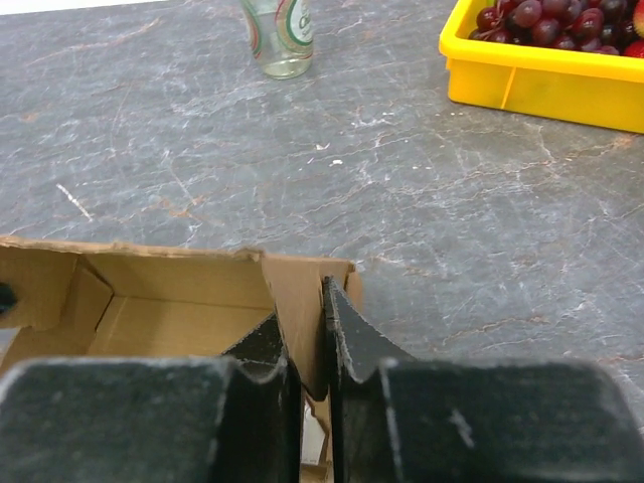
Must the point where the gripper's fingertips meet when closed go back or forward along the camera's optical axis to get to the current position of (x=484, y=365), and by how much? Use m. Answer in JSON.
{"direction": "back", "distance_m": 0.115}

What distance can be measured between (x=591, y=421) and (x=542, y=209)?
29.0cm

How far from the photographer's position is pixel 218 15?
52.1 centimetres

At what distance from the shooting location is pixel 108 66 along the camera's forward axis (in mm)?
474

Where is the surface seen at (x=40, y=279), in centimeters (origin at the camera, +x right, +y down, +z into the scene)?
(-15.7, 2.1, 21.8)

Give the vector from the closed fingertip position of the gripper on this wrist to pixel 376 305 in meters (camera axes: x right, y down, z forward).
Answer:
(0.039, 0.022, 0.104)

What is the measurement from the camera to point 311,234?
29.2 cm

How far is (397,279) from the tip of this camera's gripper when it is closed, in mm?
126

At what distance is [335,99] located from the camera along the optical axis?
1.264 feet

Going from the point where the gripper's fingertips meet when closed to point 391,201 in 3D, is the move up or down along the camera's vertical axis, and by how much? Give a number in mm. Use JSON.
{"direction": "up", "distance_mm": 49}

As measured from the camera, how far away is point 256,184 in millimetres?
329

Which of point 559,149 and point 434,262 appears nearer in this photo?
point 434,262

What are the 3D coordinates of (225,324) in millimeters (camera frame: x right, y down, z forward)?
(-64, 56, 266)

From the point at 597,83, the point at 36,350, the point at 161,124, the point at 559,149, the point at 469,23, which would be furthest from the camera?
the point at 161,124

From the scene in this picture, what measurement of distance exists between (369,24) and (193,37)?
22.1cm

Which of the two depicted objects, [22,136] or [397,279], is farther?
[22,136]

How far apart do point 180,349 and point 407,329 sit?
5.85 inches

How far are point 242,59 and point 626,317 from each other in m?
0.430

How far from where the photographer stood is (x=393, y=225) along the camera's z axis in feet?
0.946

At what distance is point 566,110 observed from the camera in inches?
12.62

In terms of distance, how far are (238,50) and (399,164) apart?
0.266 meters

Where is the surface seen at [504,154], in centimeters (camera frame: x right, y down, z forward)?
(15.0, -7.1, 31.9)

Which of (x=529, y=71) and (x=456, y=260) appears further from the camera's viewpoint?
(x=529, y=71)

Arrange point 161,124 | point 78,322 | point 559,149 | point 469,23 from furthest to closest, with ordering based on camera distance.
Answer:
point 161,124
point 469,23
point 559,149
point 78,322

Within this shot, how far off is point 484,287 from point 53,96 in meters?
0.498

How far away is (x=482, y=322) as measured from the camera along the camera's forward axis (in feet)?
0.783

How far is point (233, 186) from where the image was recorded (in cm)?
33.0
